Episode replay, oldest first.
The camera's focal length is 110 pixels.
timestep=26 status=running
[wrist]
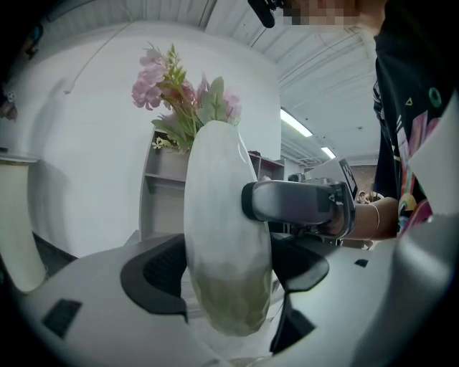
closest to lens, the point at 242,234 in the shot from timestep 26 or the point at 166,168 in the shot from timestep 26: point at 242,234 in the shot from timestep 26
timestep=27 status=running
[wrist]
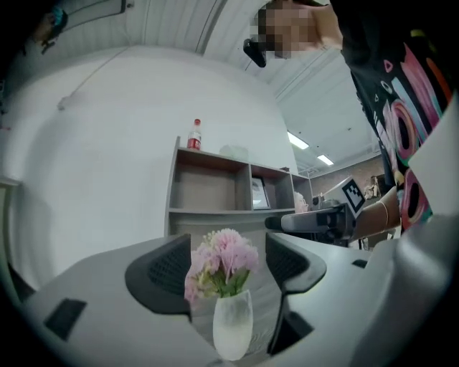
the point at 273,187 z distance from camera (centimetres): 79.9
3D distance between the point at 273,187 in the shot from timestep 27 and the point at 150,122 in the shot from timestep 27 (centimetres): 94.1
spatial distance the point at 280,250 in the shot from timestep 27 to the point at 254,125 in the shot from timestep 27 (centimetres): 101.5
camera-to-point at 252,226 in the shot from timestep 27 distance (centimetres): 62.5
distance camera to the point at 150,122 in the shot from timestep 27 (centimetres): 50.3
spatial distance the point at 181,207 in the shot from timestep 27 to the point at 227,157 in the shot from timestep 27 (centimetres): 32.3
